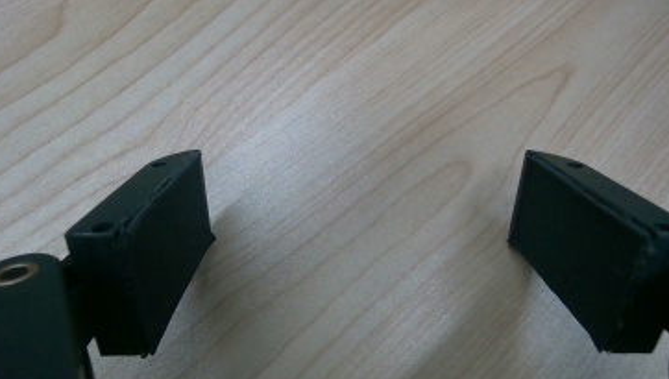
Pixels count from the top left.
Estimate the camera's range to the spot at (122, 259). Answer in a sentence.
Measured from the camera, the spot at (122, 259) is 2.5 in away.
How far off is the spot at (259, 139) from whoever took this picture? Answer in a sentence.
The depth of the spot at (259, 139) is 4.6 in.
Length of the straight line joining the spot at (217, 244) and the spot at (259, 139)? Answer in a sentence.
In the real scene, the spot at (217, 244) and the spot at (259, 139) are separated by 1.3 in, point to point.
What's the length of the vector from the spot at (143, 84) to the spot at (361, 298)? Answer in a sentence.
The segment joining the spot at (143, 84) and the spot at (361, 298) has a length of 3.7 in.
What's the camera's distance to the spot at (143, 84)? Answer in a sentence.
The range from the camera to the spot at (143, 84) is 5.0 in.
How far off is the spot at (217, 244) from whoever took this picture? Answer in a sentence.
The spot at (217, 244) has a depth from the camera of 4.1 in.
